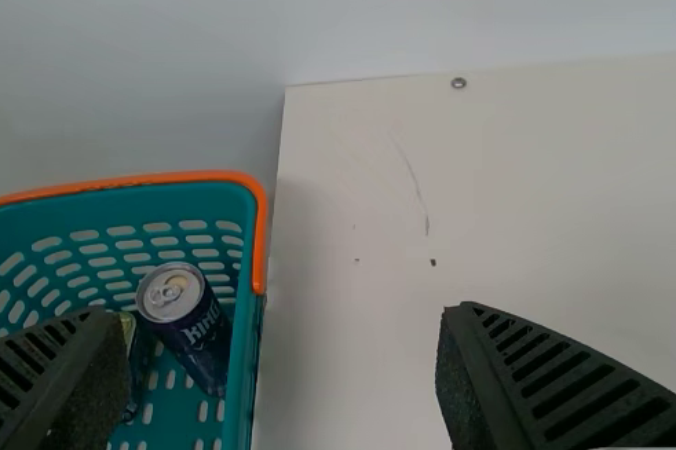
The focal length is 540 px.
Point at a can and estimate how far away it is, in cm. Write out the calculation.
Pixel: (178, 306)
Endpoints: (169, 347), (221, 307)
Apparent span = √((221 − 169)² + (347 − 307)²) = 66 px
Real span ≈ 5.0 cm
Distance from the camera = focal length × real span ÷ apparent span = 540 × 5.0 ÷ 66 = 40.9 cm
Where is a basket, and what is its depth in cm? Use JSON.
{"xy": [25, 258], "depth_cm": 48.1}
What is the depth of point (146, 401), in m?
0.535
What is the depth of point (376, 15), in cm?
48.0
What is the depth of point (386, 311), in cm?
39.2
